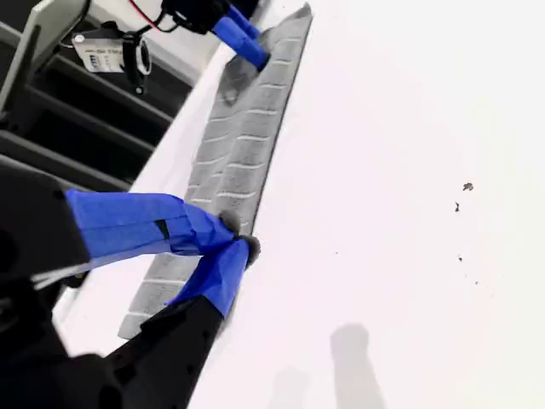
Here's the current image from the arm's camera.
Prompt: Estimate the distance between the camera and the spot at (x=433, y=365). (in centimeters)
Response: 12.8 centimetres

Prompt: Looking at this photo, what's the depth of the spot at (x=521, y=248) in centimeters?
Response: 12.3 centimetres

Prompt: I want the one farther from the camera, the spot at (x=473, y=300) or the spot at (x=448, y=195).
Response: the spot at (x=448, y=195)

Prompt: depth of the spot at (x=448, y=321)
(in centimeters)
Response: 13.0 centimetres

